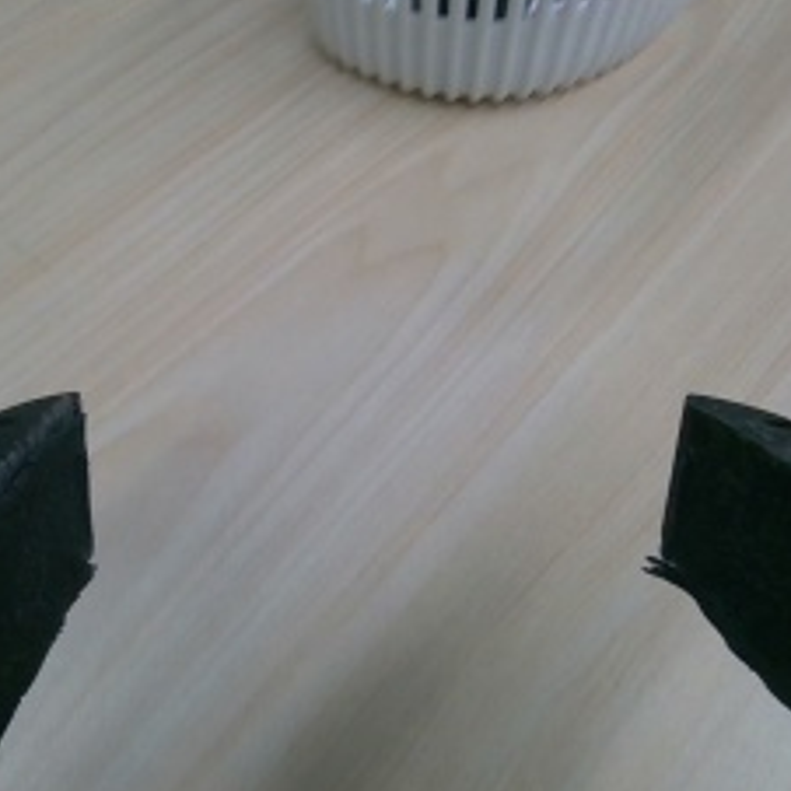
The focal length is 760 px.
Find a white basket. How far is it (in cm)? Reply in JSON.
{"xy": [530, 26], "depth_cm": 21.1}
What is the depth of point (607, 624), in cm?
15.7
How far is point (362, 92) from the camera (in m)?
0.25
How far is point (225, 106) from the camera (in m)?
0.25
